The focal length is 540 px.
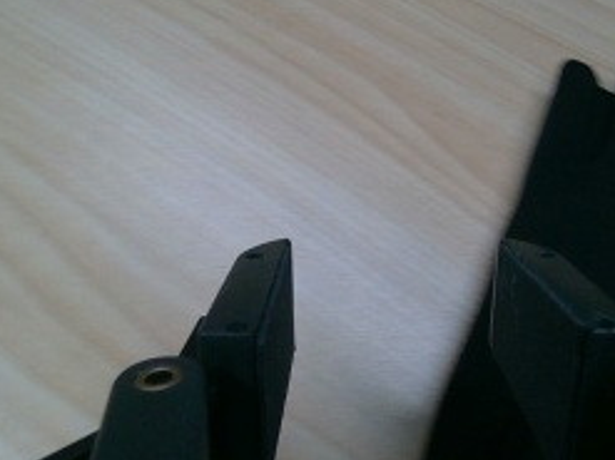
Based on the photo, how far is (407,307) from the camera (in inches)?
5.86

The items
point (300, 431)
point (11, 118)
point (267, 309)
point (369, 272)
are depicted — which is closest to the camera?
point (267, 309)

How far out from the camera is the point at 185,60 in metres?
0.195

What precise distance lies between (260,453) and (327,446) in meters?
0.062

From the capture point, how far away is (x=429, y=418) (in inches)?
5.23

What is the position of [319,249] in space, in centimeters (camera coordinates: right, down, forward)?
(0.4, 0.6, 15.7)

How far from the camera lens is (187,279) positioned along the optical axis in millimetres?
152

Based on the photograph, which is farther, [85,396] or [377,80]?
[377,80]

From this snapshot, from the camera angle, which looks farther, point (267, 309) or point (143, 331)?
point (143, 331)

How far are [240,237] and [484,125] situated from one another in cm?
9.3

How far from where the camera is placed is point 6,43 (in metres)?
0.197

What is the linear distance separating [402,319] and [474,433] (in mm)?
35

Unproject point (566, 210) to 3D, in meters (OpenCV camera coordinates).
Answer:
(0.082, -0.006, 0.165)

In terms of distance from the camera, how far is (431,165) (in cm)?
17.5

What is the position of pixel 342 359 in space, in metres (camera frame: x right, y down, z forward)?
(0.009, 0.034, 0.141)

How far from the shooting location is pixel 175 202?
0.165 metres

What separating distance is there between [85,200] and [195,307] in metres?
0.049

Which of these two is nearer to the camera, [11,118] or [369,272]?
[369,272]

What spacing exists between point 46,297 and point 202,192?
51 mm

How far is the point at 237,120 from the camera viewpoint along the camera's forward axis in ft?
0.596

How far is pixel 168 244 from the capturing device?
15.8 centimetres

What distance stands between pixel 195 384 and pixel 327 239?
9.7 centimetres

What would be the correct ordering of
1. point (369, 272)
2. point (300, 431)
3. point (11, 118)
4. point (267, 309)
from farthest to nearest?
point (11, 118)
point (369, 272)
point (300, 431)
point (267, 309)
